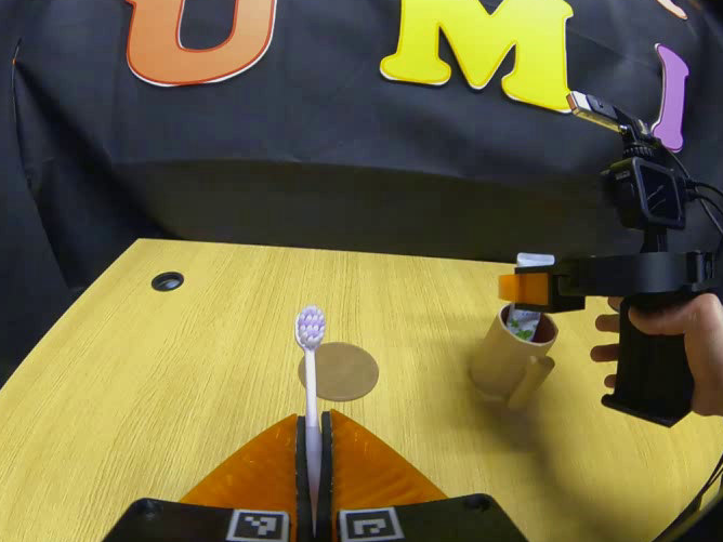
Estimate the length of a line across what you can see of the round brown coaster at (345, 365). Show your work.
Physical size ≈ 7.0 cm
Edge pixels: (316, 371), (378, 371)
Size in the image = 378 − 316 = 62 px
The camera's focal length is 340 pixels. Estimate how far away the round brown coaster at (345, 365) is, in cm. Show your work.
Depth = focal length × physical size / size in the image = 340 × 7.0 / 62 = 38.4 cm
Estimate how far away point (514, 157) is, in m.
0.496
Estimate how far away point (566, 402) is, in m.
0.313
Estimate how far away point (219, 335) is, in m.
0.401
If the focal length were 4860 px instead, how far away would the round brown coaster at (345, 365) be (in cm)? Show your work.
Depth = focal length × physical size / size in the image = 4860 × 7.0 / 62 = 548.7 cm
